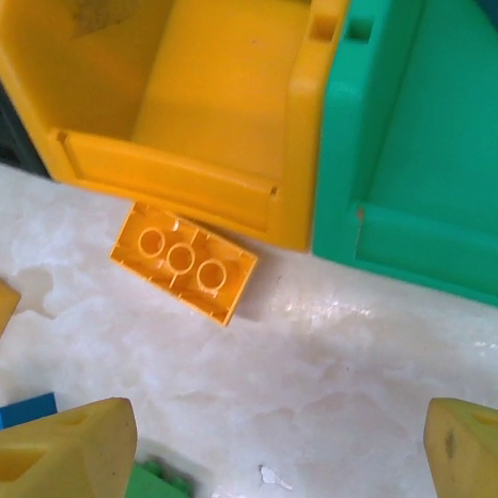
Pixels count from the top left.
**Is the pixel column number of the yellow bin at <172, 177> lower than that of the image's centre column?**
yes

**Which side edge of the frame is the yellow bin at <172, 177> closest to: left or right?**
left

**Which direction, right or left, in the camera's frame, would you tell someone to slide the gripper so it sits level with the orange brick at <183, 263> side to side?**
left

